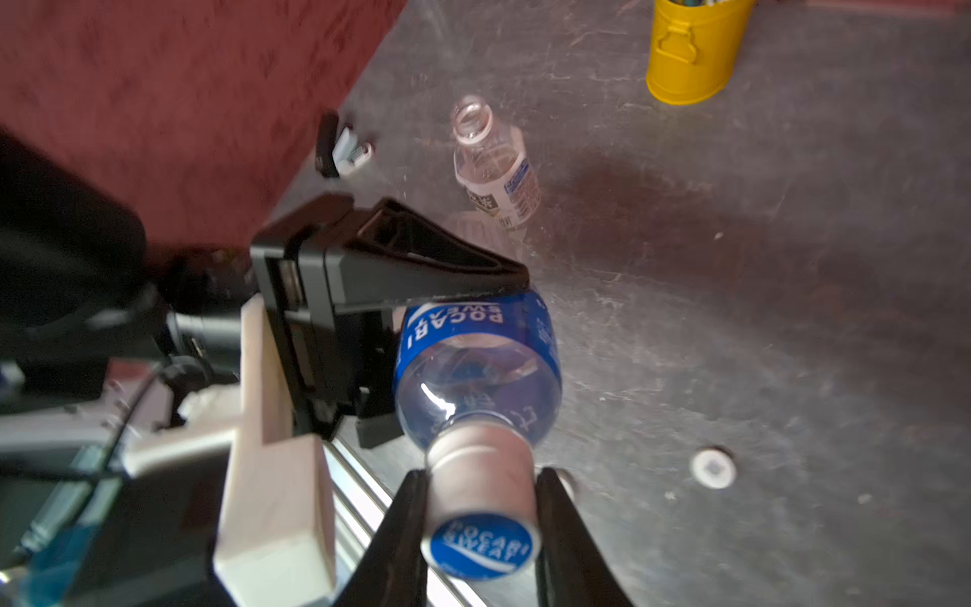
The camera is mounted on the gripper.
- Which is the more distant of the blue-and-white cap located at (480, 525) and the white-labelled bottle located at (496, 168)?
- the white-labelled bottle
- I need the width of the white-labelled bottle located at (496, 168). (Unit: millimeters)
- 60 mm
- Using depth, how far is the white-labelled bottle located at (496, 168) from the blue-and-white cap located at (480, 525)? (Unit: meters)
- 0.238 m
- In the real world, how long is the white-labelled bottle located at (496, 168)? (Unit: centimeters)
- 11.6 cm
